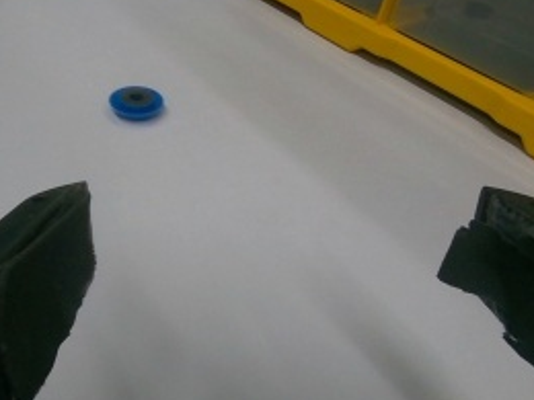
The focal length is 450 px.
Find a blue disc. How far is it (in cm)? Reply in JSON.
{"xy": [136, 101], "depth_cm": 24.3}
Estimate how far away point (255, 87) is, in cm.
28.2
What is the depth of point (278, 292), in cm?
17.0
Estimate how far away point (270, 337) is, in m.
0.156
